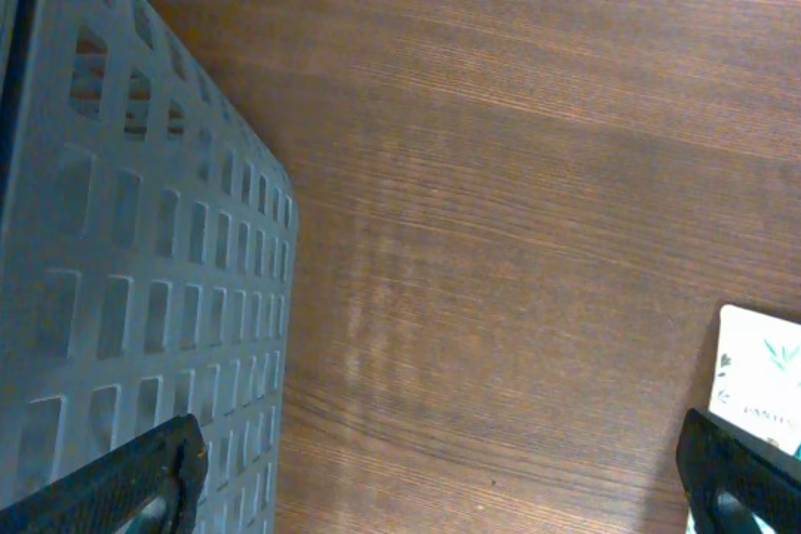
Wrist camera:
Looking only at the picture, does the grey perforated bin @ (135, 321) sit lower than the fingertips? No
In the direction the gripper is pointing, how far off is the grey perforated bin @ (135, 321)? 7.2 centimeters
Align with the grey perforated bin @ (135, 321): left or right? Left
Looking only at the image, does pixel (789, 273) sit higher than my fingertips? Yes
